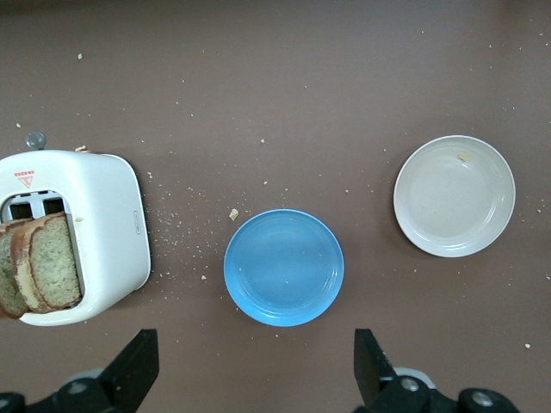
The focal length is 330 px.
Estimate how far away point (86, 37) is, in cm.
54.0
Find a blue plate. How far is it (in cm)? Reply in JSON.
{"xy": [284, 268], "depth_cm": 56.7}
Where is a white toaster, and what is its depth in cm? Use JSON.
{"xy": [103, 224], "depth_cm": 42.9}
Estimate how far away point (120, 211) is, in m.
0.476
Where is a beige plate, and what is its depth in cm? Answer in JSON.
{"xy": [455, 196], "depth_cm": 54.6}
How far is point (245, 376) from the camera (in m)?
0.590
